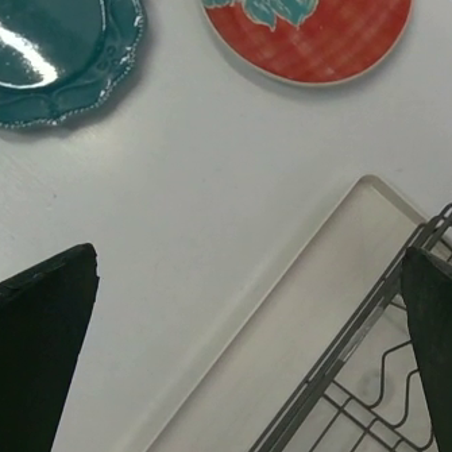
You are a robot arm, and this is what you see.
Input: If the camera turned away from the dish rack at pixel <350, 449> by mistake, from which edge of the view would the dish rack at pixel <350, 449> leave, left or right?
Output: right
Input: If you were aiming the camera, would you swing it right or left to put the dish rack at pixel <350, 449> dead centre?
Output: right
